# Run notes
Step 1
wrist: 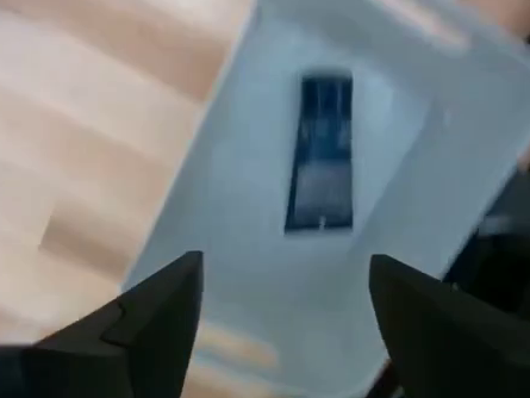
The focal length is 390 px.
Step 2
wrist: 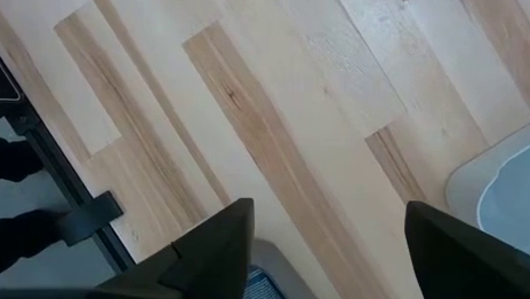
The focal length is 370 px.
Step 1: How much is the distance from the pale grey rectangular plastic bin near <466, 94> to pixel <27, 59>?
24.3 cm
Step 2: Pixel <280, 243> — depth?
32.2 cm
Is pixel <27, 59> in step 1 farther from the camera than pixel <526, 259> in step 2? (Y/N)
Y
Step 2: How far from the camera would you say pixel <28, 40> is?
33.9 cm
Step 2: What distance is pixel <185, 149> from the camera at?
32.8 cm
